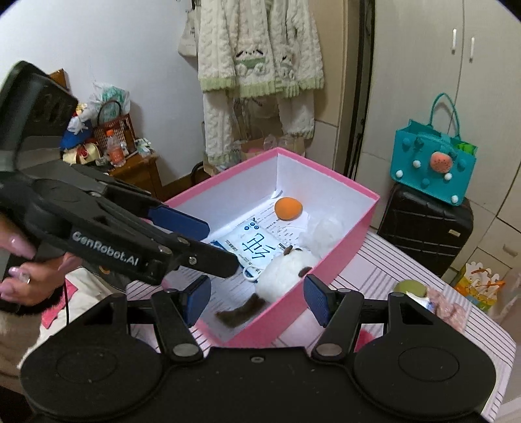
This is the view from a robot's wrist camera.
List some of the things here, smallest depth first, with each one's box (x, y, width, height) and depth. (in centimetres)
1. blue and white packet: [406, 292, 29, 21], 24.5 cm
2. white plush toy: [216, 246, 103, 81], 27.3 cm
3. green round object: [394, 280, 33, 18], 27.5 cm
4. clear plastic bag: [298, 215, 46, 43], 33.6 cm
5. blue and white packet: [210, 219, 76, 59], 36.2 cm
6. pink box: [166, 148, 213, 200], 38.5 cm
7. orange ball: [275, 197, 28, 24], 41.2 cm
8. teal felt bag: [390, 93, 87, 113], 57.2 cm
9. white knit cardigan: [198, 0, 126, 168], 68.5 cm
10. black suitcase: [377, 184, 96, 93], 68.6 cm
11. clear plastic bag: [88, 82, 43, 40], 84.7 cm
12. plastic bottle: [106, 129, 20, 38], 88.4 cm
13. brown wicker basket: [93, 100, 43, 55], 91.1 cm
14. clear plastic bag: [278, 134, 17, 17], 108.5 cm
15. clear plastic bag: [263, 134, 14, 17], 113.4 cm

